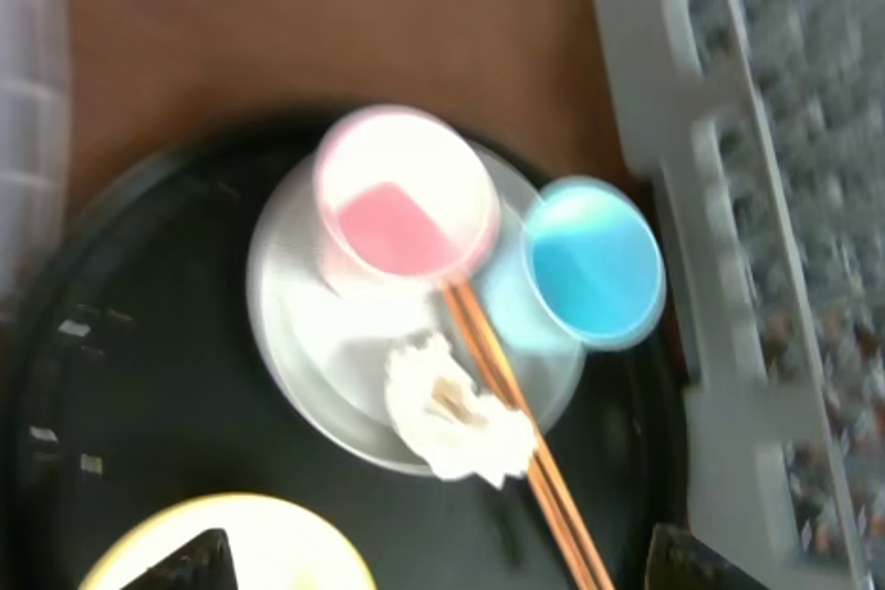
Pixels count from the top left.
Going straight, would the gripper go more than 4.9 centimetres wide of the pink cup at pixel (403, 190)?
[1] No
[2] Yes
[1] No
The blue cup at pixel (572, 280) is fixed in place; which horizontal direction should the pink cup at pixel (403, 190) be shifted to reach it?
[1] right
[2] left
[1] right
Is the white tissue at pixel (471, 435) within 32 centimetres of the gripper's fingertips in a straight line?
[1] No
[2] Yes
[2] Yes
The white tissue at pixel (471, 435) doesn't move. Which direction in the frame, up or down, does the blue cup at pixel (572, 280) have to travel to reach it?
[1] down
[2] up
[1] down
